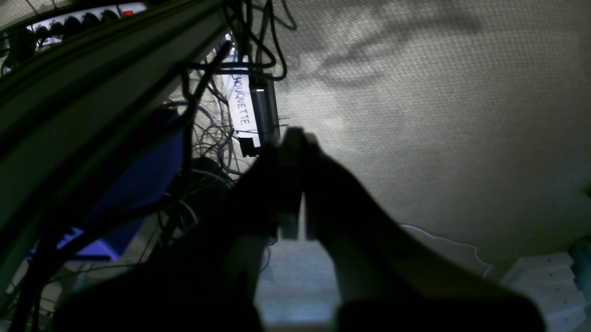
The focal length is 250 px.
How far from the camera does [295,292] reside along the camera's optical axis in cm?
124.0

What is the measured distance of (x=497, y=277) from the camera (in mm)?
1190

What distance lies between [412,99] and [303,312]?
1.234 metres

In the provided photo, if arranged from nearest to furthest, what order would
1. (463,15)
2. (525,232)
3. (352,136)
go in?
(463,15)
(352,136)
(525,232)

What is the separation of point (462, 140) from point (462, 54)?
0.257 metres

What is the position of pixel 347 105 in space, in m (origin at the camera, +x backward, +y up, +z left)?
(-0.688, 0.166, -0.143)

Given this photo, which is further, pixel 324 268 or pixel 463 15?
pixel 324 268

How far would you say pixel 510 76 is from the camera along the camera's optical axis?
63.0 cm

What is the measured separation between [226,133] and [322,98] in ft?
0.907

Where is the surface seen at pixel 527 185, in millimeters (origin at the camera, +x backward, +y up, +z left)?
(-839, -63, -780)

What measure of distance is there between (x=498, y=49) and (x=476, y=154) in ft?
1.013

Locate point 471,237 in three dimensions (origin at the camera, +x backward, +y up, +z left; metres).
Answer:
(-1.012, -0.284, -0.712)

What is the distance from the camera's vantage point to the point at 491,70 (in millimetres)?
623

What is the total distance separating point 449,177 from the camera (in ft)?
2.715

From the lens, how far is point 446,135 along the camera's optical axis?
733 mm

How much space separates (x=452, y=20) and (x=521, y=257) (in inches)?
43.38

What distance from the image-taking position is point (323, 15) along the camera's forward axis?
558 mm

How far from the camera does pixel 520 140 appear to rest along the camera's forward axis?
738 mm

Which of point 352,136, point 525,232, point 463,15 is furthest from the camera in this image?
point 525,232

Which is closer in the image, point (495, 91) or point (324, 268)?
point (495, 91)

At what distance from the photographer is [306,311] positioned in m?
1.370

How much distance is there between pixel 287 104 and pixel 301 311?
1166mm

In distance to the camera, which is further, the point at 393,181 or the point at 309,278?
the point at 309,278
